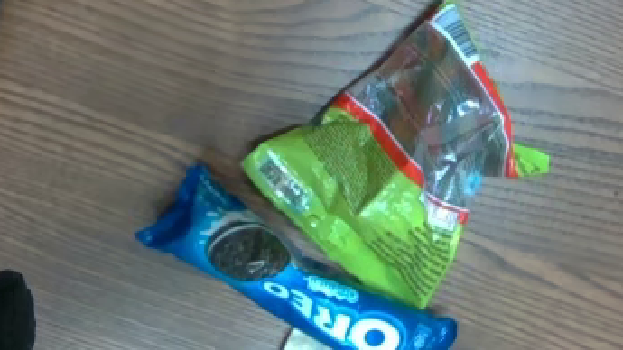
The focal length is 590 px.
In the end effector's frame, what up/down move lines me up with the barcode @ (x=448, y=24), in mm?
44 millimetres down.

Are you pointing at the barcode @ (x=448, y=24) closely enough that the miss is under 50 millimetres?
Nope.

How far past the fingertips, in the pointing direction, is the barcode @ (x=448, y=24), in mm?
269 millimetres.

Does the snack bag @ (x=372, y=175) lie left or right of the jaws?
Right.

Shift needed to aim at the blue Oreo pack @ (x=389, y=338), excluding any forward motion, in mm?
33 millimetres right, 204 millimetres down.

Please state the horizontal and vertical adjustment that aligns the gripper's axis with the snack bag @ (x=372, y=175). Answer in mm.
24 millimetres right, 120 millimetres down.

